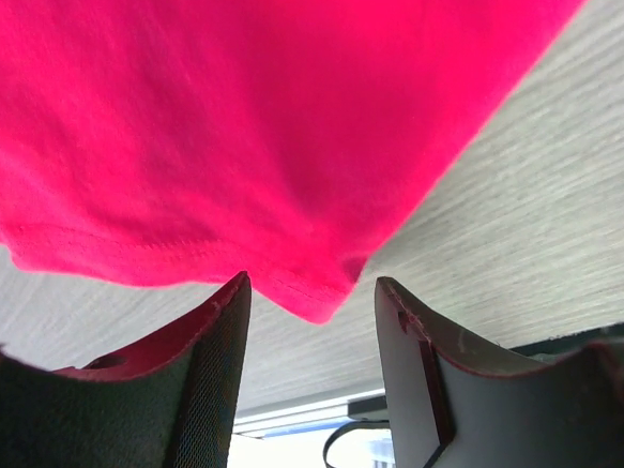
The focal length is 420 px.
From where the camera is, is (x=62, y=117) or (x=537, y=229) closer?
(x=62, y=117)

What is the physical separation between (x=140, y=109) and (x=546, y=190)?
10.9 cm

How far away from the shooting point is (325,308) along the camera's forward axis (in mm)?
169

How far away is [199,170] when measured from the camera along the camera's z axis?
0.389 ft

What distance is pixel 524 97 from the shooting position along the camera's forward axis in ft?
0.30

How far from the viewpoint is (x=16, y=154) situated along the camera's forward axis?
11.4cm

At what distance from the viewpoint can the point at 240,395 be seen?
338mm

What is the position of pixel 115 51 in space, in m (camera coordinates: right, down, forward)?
(-0.043, -0.040, 0.092)

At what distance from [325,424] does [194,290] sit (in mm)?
276

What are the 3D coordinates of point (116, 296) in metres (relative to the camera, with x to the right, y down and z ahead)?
(-0.090, 0.029, 0.196)

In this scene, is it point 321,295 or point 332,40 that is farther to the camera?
point 321,295

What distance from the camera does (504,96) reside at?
0.09 metres

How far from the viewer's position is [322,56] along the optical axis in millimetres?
87

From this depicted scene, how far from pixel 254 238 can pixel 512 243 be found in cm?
8.6

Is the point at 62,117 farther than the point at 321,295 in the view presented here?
No

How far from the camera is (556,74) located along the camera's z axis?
85mm

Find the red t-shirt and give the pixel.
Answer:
[249, 110]

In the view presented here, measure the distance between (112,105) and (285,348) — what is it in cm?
16.9
